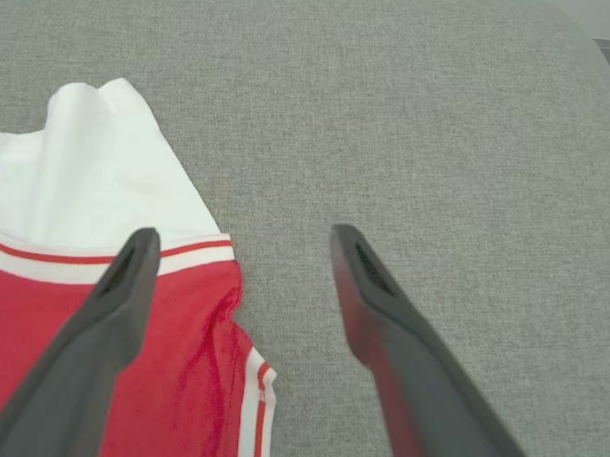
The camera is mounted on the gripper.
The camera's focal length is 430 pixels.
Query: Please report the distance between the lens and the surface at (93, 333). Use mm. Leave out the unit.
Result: 71
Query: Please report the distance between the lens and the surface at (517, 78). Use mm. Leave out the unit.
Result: 321
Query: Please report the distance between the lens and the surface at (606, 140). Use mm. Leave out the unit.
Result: 321
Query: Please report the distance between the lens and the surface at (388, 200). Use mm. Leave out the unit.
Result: 259
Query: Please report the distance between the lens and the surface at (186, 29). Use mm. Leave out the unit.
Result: 278
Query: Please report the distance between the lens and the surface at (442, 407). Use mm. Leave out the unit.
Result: 69
